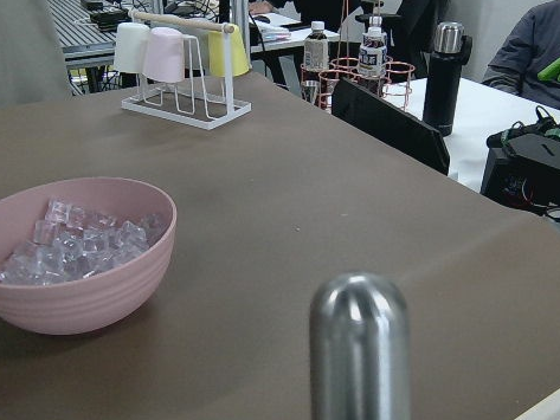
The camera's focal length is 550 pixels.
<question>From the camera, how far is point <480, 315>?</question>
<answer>54.9cm or so.</answer>
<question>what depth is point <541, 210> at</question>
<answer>Roughly 90.3cm from the viewpoint.</answer>
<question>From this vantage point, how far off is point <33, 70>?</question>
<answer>About 162.4cm from the camera.</answer>
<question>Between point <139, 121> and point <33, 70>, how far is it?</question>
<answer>I'd say 76.7cm.</answer>
